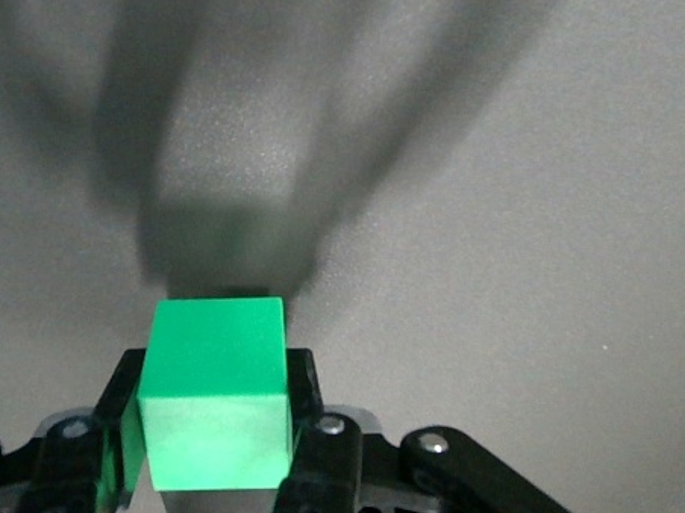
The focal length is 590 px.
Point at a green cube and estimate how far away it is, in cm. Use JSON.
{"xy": [212, 395], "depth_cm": 13.4}
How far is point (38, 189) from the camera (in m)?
0.160
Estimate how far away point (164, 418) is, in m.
0.136
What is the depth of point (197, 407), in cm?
13.5
